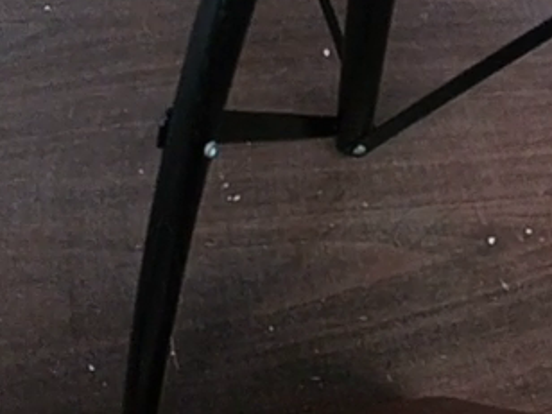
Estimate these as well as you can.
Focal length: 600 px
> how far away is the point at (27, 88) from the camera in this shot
Approximately 35.3 centimeters
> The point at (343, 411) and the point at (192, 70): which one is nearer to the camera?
The point at (192, 70)
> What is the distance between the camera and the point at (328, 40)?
Approximately 36.3 centimeters
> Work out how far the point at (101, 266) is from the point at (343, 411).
Approximately 13.4 centimeters
